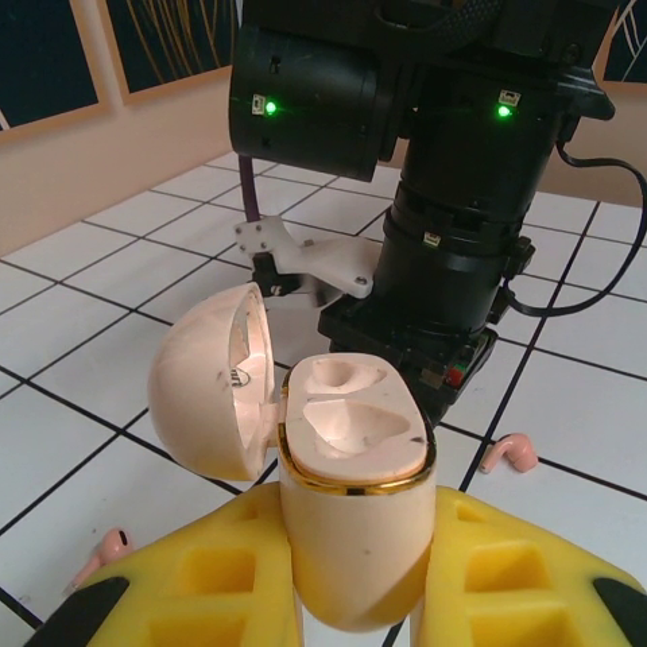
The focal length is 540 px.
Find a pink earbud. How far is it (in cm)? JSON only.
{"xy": [514, 445], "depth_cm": 29.3}
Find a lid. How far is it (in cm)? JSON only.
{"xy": [212, 371], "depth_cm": 6.8}
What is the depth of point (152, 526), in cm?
27.6
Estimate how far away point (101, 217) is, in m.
0.600
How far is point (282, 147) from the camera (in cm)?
20.4
